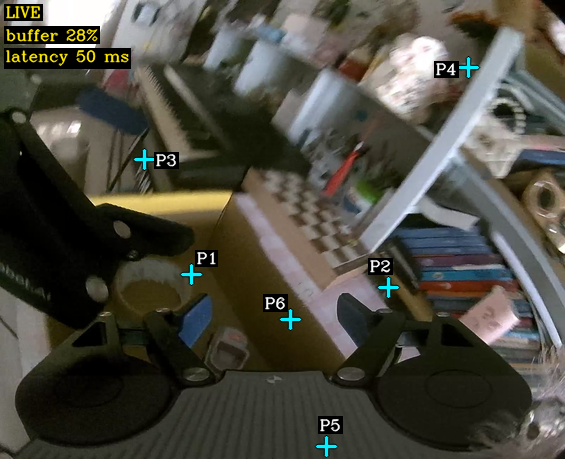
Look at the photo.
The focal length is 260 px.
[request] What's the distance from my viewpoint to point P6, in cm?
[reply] 24.6
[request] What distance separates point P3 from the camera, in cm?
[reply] 108.8
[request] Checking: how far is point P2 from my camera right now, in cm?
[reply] 52.8
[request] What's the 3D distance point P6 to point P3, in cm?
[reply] 112.8
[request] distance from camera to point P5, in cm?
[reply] 3.4
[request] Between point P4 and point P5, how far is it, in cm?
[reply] 68.8
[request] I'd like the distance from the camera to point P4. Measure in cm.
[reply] 37.7
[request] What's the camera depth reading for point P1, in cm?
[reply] 34.0
